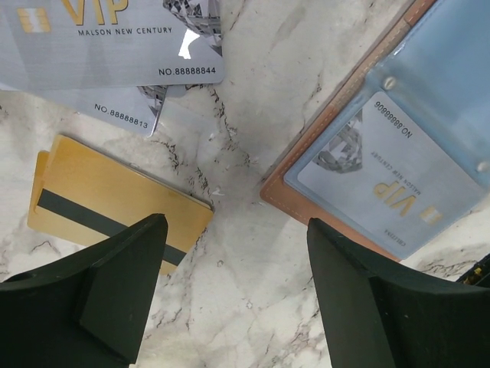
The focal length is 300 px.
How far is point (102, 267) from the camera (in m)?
0.09
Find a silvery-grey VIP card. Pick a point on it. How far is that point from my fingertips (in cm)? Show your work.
Where the fingertips would meet: at (234, 225), depth ~ 14.9 cm
Silvery-grey VIP card: at (73, 44), depth ~ 12.4 cm
Ahead = object depth - fingertip depth = 12.4 - 14.9 = -2.5 cm
Right of the fingertips ~ -6.6 cm
Down from the fingertips ~ -7.9 cm
Total distance = sqrt(ahead**2 + right**2 + down**2) = sqrt((-2.5)**2 + (-6.6)**2 + (-7.9)**2) = 10.6 cm
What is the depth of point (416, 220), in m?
0.16
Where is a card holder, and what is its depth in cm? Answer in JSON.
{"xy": [396, 168], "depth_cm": 14.6}
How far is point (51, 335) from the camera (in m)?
0.07
